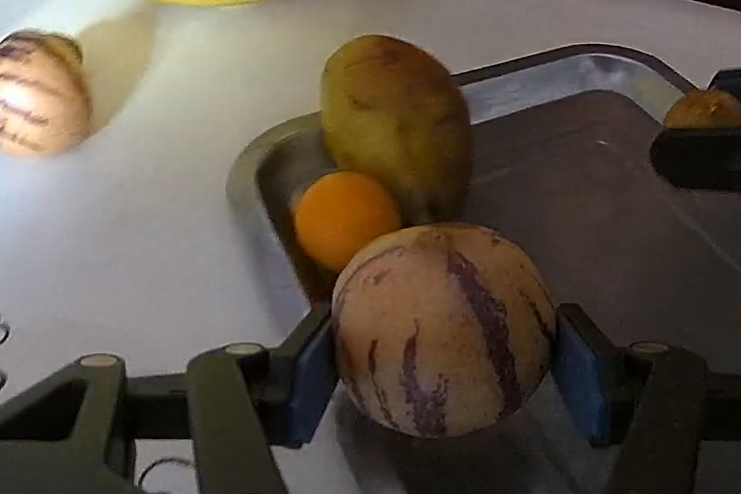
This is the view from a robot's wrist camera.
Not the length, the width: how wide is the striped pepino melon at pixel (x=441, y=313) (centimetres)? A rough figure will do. 4 centimetres.
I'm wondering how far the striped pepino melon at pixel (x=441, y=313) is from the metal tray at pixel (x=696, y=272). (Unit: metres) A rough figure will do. 0.14 metres.
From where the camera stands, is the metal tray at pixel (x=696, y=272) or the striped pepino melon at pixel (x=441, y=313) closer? The striped pepino melon.
